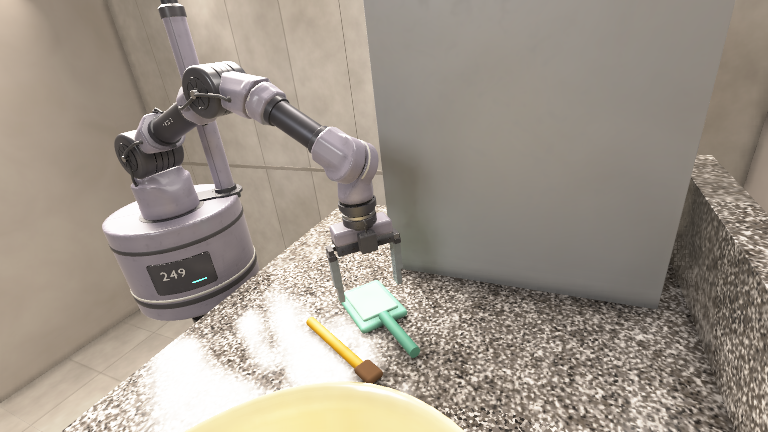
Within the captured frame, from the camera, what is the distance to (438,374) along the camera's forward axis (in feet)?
2.109

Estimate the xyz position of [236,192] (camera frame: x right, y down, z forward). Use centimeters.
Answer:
(-41.8, -6.7, 107.9)

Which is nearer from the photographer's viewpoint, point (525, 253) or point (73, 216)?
point (525, 253)

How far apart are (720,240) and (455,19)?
561mm

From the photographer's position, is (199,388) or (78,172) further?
(78,172)

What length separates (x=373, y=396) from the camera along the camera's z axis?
484 millimetres

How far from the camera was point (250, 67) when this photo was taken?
6.094 feet

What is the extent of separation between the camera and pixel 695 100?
0.567m

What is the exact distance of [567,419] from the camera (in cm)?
54.8

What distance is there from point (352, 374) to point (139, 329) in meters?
2.080

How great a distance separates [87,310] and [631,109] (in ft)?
8.604

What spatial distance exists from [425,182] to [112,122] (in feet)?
7.011

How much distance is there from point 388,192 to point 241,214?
1.545ft

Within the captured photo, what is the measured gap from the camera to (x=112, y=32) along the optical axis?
2097 millimetres

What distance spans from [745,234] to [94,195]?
8.590 feet

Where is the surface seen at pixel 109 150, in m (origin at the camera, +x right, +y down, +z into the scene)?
(-1.540, -0.367, 2.137)

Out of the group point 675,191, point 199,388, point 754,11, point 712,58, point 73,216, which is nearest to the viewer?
point 712,58

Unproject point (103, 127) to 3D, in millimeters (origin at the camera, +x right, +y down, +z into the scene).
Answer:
(-1546, -488, 2099)

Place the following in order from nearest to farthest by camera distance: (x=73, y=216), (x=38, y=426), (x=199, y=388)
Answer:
(x=199, y=388) → (x=38, y=426) → (x=73, y=216)

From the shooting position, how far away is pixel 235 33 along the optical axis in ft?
5.935

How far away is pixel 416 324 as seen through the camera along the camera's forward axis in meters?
0.758

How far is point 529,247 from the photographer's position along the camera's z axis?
777 mm

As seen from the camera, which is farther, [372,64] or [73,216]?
[73,216]
